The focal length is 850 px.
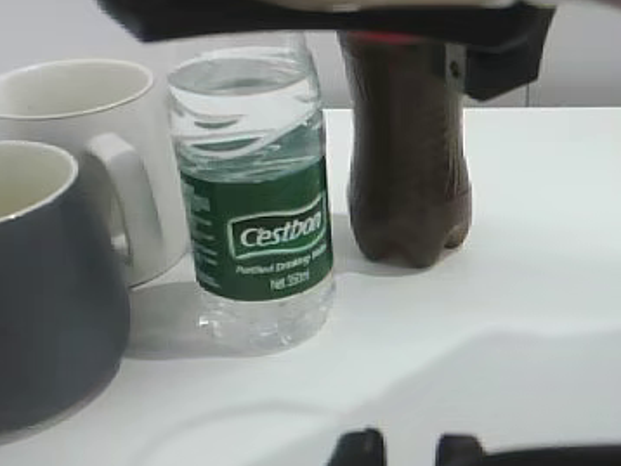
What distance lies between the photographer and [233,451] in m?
0.306

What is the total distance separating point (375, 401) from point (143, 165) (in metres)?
0.141

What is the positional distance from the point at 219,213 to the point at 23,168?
0.081 meters

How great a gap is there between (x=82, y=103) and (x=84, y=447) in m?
0.178

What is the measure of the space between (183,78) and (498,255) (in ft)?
0.597

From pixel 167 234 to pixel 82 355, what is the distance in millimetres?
97

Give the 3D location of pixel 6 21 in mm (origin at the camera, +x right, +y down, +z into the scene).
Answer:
(-205, -143, 613)

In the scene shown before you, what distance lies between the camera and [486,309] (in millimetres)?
373

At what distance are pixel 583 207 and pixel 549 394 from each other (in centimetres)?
16.5

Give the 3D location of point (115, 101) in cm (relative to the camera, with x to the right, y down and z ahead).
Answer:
(-9.2, -6.2, 42.0)

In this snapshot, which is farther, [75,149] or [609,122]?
[609,122]

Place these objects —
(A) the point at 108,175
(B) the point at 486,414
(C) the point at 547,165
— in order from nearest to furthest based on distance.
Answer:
(B) the point at 486,414 → (A) the point at 108,175 → (C) the point at 547,165

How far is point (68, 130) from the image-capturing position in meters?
0.370

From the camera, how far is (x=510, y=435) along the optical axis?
30.2cm

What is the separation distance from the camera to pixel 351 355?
13.80 inches

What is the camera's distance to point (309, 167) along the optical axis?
33.1cm

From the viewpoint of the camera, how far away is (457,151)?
0.394 metres

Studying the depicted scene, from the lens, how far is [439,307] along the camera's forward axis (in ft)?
1.239

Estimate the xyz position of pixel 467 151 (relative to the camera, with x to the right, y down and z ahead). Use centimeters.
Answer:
(9.8, -5.1, 52.9)

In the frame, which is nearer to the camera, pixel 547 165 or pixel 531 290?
pixel 531 290

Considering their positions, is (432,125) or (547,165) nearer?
(432,125)

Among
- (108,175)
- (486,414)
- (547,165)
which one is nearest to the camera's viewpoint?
(486,414)

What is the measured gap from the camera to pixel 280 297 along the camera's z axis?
0.344 meters
